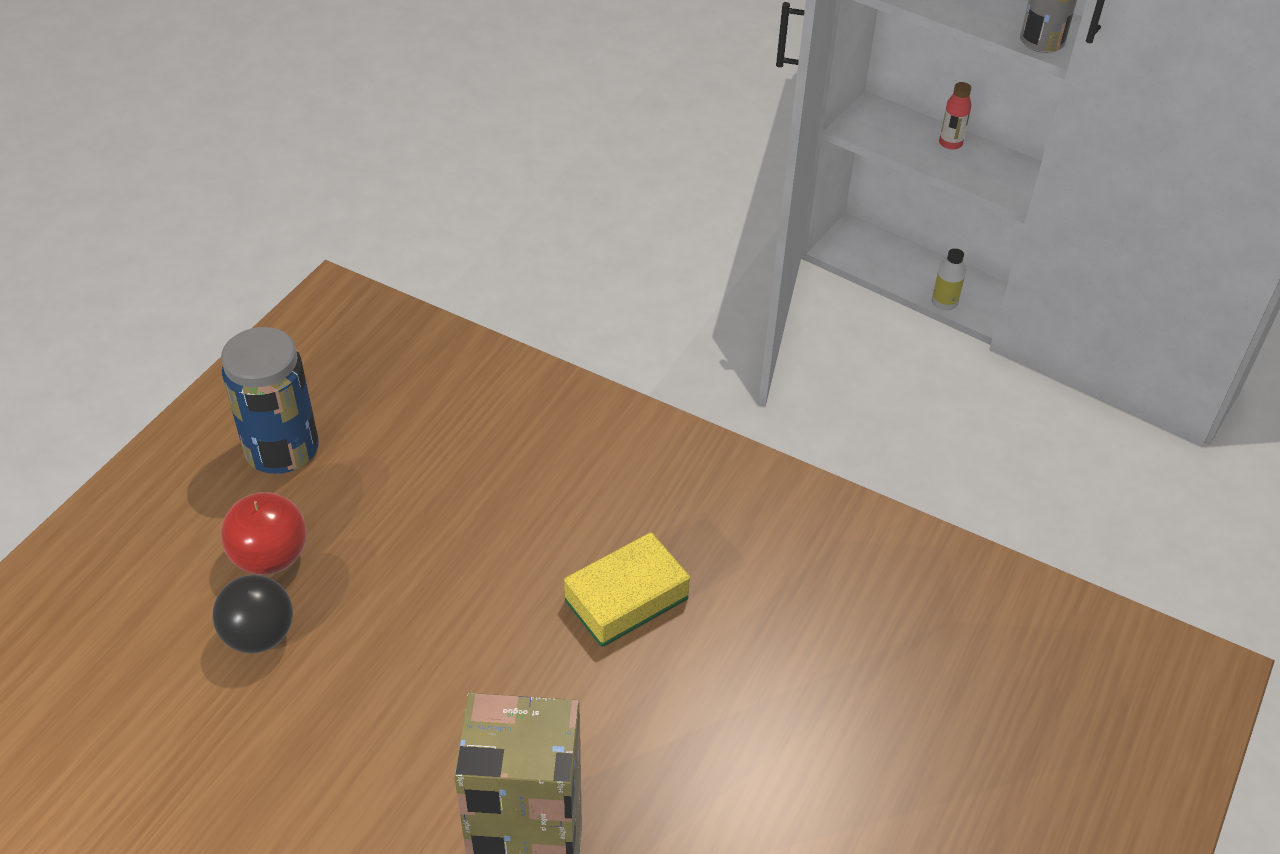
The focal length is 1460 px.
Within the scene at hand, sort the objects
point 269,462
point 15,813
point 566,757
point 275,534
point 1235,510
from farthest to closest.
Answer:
point 1235,510 > point 269,462 > point 275,534 > point 15,813 > point 566,757

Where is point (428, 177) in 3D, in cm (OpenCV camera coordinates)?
(-44.9, -53.0, 310.4)

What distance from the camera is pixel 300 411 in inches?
53.37

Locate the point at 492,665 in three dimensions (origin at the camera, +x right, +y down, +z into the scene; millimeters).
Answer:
(-127, 206, 1262)

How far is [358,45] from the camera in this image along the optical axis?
3.427 meters

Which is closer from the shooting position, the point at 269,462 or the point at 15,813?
the point at 15,813

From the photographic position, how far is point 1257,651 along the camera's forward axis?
7.684 ft

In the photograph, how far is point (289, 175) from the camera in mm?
3099

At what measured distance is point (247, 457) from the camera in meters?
1.393

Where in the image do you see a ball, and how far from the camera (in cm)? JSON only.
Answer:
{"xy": [252, 614], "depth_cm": 122.0}

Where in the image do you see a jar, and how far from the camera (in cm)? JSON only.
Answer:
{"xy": [269, 400], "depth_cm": 132.0}

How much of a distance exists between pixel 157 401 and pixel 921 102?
1.517 metres

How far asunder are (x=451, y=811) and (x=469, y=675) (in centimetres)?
12.7

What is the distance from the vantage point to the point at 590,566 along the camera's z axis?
50.86 inches

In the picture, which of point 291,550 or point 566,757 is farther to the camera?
point 291,550

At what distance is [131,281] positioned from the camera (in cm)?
286.9

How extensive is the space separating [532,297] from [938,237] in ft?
2.688

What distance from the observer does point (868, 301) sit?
287.4cm

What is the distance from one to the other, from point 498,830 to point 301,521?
39.4 centimetres
